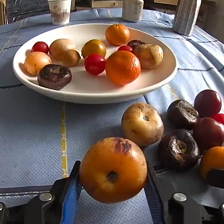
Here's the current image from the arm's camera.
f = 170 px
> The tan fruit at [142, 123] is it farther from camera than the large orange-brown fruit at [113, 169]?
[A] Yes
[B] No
[A] Yes
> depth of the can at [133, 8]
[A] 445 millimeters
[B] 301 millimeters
[A] 445 millimeters
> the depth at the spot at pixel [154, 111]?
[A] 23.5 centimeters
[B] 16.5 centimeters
[B] 16.5 centimeters
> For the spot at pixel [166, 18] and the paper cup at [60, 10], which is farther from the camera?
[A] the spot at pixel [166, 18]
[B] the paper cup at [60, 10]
[A] the spot at pixel [166, 18]
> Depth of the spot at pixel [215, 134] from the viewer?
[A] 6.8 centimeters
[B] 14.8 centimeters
[B] 14.8 centimeters
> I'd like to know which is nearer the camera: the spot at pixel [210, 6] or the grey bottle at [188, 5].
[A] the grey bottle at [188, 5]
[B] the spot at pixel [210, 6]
[A] the grey bottle at [188, 5]
